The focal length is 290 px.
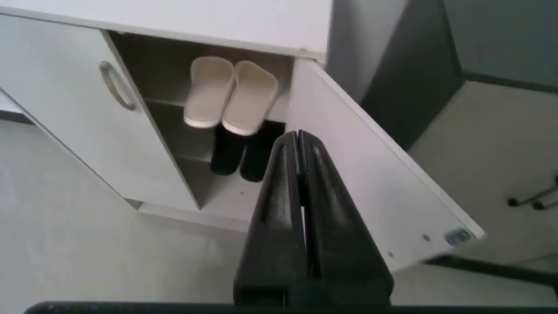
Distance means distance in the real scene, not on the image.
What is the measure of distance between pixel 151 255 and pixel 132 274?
84 mm

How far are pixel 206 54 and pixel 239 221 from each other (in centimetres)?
64.3

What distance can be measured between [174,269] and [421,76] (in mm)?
995

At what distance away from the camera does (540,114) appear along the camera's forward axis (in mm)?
377

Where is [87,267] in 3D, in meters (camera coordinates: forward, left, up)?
(1.024, 0.687, -0.409)

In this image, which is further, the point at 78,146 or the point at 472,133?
the point at 78,146

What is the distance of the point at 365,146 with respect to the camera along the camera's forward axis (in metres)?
0.32

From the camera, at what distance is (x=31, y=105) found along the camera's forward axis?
0.54 meters

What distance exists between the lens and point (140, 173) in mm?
754

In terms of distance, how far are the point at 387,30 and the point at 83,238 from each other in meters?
1.21

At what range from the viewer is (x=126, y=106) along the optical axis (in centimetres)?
49.0

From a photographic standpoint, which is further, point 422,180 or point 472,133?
point 472,133

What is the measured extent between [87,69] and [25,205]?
39.99 inches

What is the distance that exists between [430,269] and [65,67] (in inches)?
48.44

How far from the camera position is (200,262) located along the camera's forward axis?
1.04 meters

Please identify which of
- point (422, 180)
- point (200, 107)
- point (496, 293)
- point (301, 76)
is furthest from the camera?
point (496, 293)

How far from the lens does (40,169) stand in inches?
45.98

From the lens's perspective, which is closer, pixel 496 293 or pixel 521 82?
pixel 521 82

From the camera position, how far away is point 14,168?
116.8 centimetres

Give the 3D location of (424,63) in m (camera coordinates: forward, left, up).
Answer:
(0.447, -0.231, 0.144)

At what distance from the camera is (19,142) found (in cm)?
121.7

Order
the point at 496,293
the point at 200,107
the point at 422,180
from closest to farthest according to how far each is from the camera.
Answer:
the point at 422,180
the point at 200,107
the point at 496,293

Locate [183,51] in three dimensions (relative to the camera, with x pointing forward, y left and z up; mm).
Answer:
(656, 216, 238)
